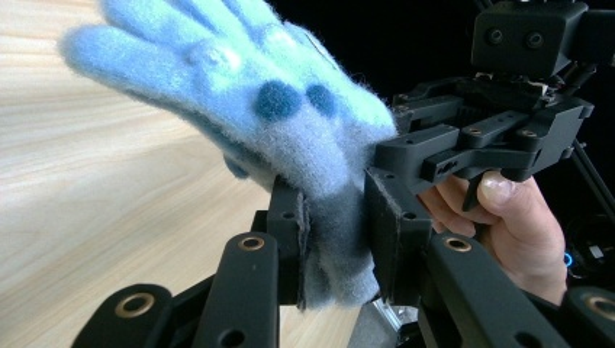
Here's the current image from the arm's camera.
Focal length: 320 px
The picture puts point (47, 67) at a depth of 22.3 cm.
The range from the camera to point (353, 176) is 9.6 cm.
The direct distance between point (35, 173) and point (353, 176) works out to 20.0 cm.
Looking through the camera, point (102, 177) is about 21.6 cm away.
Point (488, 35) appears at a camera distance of 17.8 cm.
